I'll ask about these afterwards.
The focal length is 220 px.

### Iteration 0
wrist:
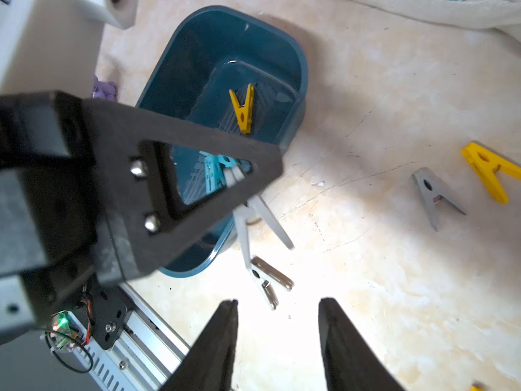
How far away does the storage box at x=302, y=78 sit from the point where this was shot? 19 centimetres
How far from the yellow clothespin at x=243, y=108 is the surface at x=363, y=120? 14 centimetres
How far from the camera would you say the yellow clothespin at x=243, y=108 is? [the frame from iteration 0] 26 centimetres
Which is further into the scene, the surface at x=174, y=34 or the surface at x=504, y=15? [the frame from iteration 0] the surface at x=174, y=34

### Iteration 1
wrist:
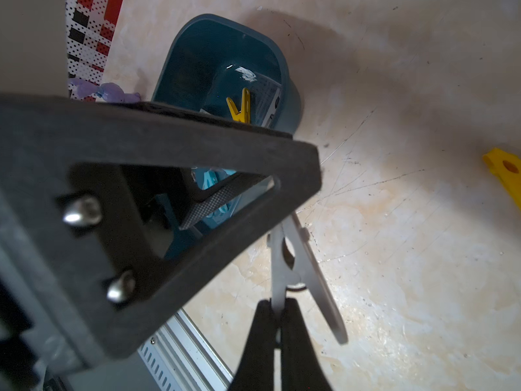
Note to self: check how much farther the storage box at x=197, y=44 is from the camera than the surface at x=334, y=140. 3 centimetres

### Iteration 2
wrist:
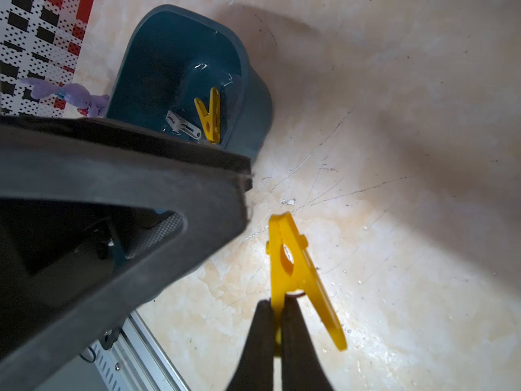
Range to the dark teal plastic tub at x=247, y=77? 15 centimetres
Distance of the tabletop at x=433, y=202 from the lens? 15 centimetres
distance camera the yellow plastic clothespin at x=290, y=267 9 centimetres
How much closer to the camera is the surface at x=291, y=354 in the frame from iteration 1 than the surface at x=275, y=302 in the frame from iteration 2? 2 centimetres
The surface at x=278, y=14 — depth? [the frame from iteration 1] 25 centimetres

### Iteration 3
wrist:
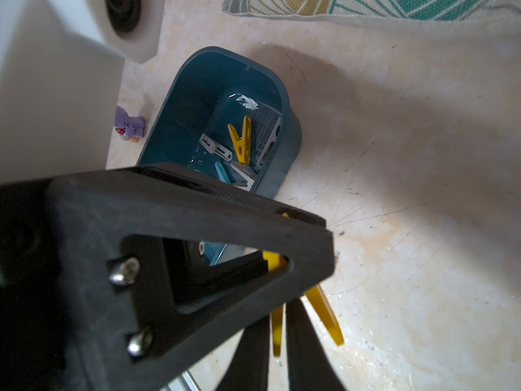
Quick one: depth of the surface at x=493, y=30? 11 centimetres
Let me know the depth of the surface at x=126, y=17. 7 centimetres
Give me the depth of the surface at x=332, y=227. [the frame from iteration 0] 23 centimetres
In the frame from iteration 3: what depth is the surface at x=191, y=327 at 7 centimetres
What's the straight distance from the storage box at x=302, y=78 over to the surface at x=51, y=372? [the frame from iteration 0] 50 centimetres
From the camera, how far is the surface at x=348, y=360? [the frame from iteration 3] 19 centimetres
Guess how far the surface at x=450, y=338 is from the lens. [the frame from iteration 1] 17 centimetres
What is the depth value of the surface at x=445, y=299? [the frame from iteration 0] 19 centimetres
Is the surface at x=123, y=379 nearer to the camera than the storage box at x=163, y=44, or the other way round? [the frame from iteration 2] the storage box at x=163, y=44
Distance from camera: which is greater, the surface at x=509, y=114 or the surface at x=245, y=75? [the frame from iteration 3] the surface at x=245, y=75
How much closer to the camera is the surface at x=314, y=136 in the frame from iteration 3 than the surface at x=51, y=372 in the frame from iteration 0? 11 centimetres
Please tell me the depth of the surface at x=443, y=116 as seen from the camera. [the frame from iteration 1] 17 centimetres
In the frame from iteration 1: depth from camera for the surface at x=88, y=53 47 centimetres
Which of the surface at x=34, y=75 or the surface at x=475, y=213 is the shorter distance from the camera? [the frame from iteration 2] the surface at x=475, y=213
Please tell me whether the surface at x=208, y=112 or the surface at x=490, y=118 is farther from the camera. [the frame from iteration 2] the surface at x=208, y=112
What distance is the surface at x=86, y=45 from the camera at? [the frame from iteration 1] 46 centimetres
